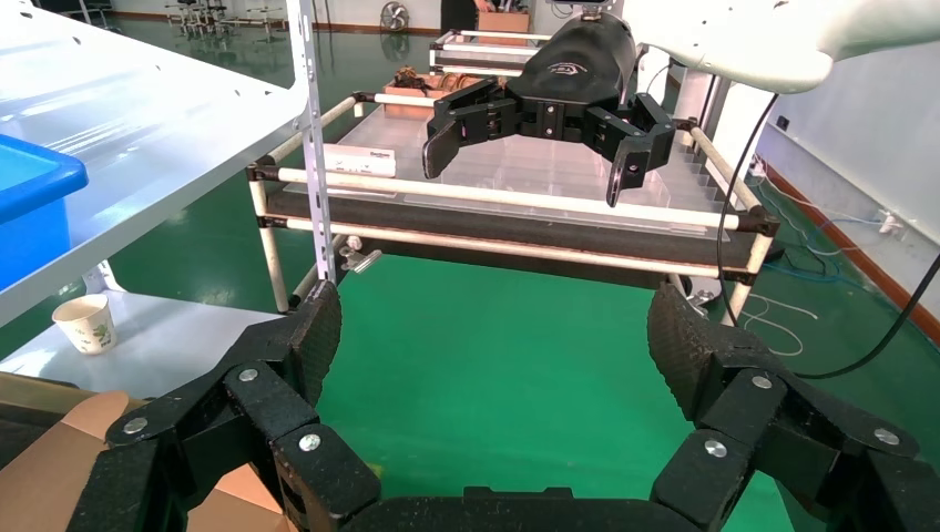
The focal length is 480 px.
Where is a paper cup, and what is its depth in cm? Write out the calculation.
Pixel: (88, 324)
Opposite edges: (77, 298), (91, 354)
Span in pixels = sqrt((91 - 77)**2 + (354 - 298)**2) = 58 px
Real span ~ 9.6 cm
Distance = focal length * real span / span in pixels = 480 * 9.6 / 58 = 79.4 cm
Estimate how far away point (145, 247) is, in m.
2.232
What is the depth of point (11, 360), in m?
0.768
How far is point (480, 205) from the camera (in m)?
1.056
